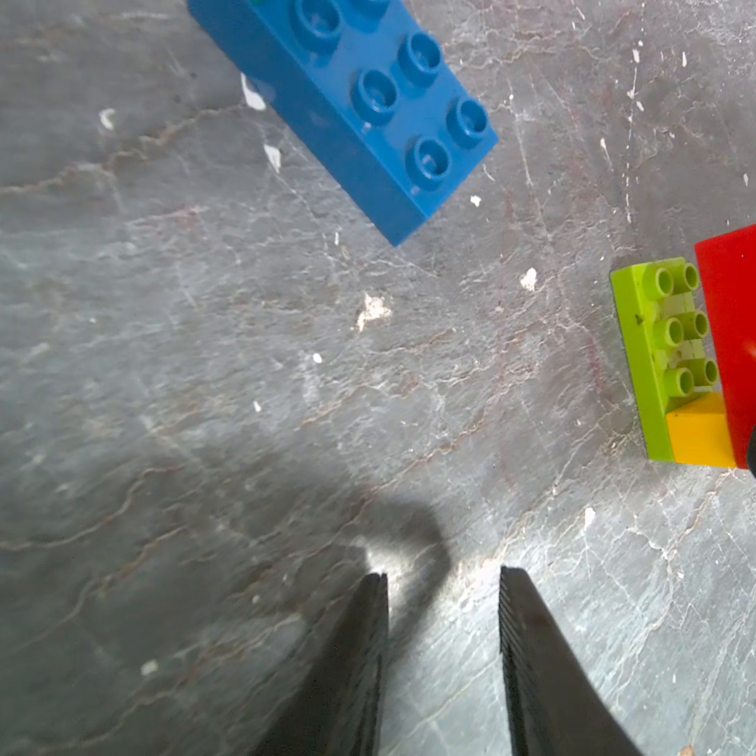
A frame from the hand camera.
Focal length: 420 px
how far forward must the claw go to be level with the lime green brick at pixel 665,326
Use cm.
6.6 cm.

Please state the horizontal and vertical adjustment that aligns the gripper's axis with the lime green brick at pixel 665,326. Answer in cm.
Right 7.3 cm, up 3.5 cm.

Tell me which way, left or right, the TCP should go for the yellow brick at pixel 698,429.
Right.

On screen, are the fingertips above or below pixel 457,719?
Above.

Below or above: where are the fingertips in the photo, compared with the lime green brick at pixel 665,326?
Below.

